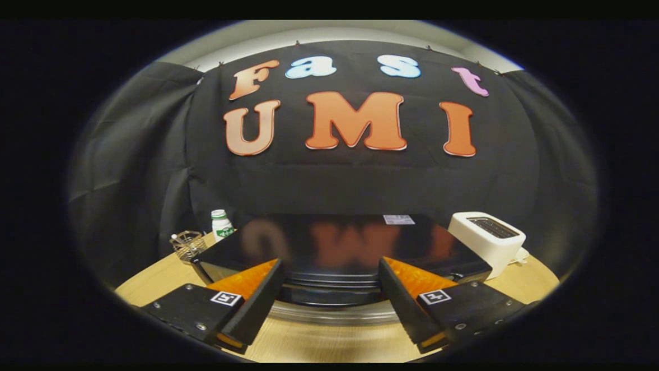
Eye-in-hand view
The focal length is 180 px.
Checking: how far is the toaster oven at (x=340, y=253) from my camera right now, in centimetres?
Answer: 19.1 cm
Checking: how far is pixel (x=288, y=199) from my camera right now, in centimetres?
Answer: 69.4 cm
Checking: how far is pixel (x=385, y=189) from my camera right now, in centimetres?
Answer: 62.5 cm
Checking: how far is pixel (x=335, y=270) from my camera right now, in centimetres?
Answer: 15.8 cm
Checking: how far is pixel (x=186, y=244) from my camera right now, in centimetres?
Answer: 33.4 cm
